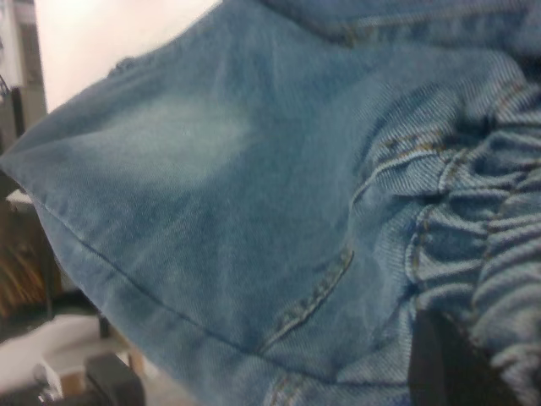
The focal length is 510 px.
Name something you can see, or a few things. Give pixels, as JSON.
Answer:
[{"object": "waistband", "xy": [499, 245]}]

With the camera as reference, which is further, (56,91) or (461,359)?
(56,91)

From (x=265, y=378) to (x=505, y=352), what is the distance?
99 millimetres

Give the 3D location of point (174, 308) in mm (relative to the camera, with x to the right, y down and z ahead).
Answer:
(-42, 46, 235)

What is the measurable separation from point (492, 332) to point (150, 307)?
165 millimetres

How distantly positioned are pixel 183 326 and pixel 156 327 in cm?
1.6

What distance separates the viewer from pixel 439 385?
0.305 ft

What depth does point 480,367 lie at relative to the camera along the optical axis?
3.82 inches

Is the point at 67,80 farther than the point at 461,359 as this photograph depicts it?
Yes

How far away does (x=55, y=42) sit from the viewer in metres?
0.789

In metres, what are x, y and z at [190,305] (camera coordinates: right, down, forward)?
(-0.033, 0.043, 0.227)

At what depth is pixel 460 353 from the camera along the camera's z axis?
0.331 ft

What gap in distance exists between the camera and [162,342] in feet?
0.768

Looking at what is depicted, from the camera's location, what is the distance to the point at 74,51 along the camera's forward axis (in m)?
0.723

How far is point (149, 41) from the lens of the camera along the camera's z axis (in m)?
0.534

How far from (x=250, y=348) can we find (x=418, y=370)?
96 millimetres

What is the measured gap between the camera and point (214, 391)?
0.693ft
